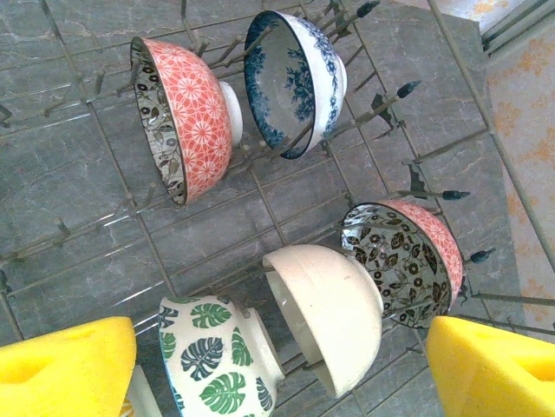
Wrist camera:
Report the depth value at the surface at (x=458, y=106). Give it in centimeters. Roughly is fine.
48 centimeters
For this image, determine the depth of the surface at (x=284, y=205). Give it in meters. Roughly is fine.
0.37 meters
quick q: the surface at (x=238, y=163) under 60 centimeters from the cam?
Yes
